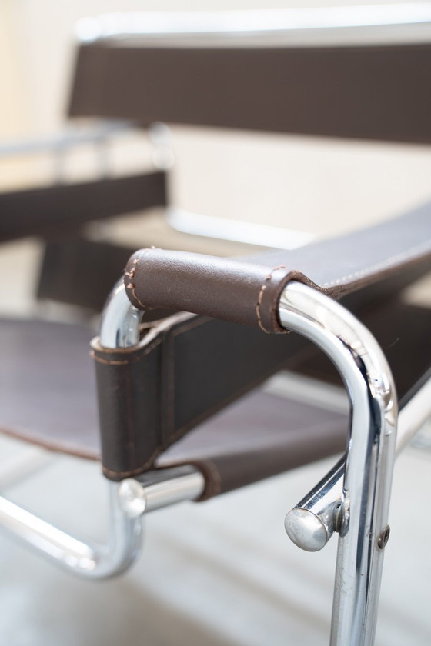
(1) Which of these is closer to the viewer: the spot at x=124, y=544 or the spot at x=233, y=302?
Solution: The spot at x=233, y=302
(2) Estimate depth: the chrome tube end cap located at x=305, y=530.
Solution: 50.0cm
(3) Let me know the depth of the spot at x=348, y=531.
Solution: 51.5cm
(4) Estimate the true distance between the spot at x=124, y=544 and the chrome tube end cap located at x=305, y=530.
Solution: 17.3cm
(5) Distance of the spot at x=187, y=304 relative to the spot at x=233, y=302?
Solution: 2.9cm
(6) How far back from the lens is the spot at x=187, y=304?
Solution: 52.4cm
